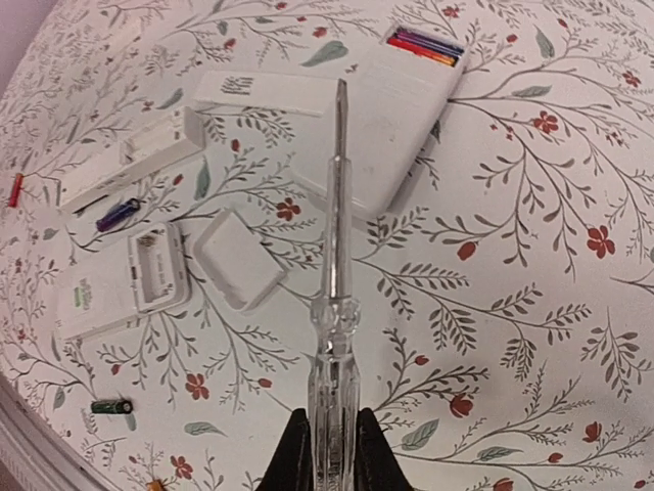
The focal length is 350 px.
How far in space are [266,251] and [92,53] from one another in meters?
0.366

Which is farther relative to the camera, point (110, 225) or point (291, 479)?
point (110, 225)

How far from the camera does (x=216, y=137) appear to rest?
0.226 m

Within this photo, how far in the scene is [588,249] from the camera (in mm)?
151

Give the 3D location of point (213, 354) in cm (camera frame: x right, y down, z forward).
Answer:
(-6.9, 6.6, 19.4)

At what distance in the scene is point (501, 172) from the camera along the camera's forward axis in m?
0.172

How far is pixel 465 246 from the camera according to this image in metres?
0.170

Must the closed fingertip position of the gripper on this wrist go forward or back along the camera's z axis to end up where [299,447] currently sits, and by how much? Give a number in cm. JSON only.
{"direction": "back", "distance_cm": 2.5}

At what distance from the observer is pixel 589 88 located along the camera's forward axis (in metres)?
0.165

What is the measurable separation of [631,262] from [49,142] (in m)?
0.527

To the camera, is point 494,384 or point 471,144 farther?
point 471,144

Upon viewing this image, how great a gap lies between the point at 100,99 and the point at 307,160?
26.8 centimetres

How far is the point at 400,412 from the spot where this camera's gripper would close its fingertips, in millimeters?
84

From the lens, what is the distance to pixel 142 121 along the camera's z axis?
25.2cm

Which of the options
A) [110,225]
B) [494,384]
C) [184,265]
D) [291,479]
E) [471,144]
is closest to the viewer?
[291,479]

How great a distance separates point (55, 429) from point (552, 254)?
1.344 feet

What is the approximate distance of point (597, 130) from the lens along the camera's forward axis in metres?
0.160

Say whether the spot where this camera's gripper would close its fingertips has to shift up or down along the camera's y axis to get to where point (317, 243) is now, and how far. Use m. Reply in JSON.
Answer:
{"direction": "up", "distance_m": 0.052}

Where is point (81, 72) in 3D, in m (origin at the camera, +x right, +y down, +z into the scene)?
(-0.299, -0.207, 0.312)

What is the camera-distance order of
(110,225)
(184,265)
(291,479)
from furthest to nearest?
(110,225)
(184,265)
(291,479)

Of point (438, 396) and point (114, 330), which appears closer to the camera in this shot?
point (438, 396)

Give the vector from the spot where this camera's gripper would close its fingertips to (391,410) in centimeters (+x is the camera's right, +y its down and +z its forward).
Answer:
(3.1, 3.3, 7.0)

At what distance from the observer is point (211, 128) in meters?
0.229

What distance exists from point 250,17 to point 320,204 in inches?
7.26

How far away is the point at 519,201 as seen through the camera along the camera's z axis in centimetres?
16.7

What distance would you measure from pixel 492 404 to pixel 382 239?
10.4 cm

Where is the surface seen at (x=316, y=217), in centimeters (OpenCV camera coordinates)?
(-0.7, -1.5, 19.4)
